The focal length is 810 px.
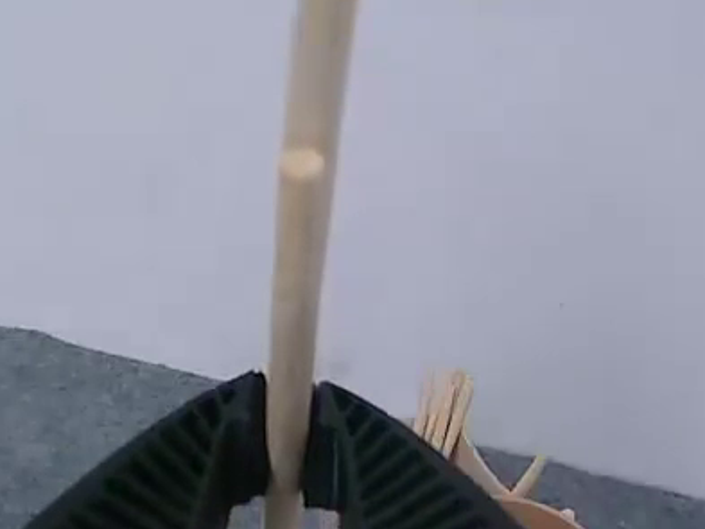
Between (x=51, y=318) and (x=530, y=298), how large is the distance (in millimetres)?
382

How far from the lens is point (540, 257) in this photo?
547 mm

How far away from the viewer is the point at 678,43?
456mm

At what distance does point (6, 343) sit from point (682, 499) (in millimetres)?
511

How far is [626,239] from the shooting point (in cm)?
52.8

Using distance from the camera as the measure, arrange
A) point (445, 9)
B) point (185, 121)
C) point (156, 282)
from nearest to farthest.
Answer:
point (445, 9), point (185, 121), point (156, 282)

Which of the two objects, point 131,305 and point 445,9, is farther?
point 131,305

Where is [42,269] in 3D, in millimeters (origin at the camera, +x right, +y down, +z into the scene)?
(-244, 4, 637)

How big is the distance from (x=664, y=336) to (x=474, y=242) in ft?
0.481

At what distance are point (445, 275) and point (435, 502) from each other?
47.3 cm

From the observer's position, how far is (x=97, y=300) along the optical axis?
25.36 inches

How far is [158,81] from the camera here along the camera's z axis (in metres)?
0.529

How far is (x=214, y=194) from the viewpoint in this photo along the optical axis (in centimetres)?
57.1

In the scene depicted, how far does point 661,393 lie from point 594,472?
9.0 centimetres

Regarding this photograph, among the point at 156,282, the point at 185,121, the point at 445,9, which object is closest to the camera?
the point at 445,9

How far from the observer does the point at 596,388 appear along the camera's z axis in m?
0.595

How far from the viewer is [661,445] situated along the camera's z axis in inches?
23.94

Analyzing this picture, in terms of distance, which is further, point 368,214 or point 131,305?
point 131,305

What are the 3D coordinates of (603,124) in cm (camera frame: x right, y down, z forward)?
(15.2, -8.5, 49.0)

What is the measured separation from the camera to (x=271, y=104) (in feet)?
1.719

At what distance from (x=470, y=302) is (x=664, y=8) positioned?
23.1cm

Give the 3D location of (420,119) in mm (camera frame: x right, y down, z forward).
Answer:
(43, -92, 510)
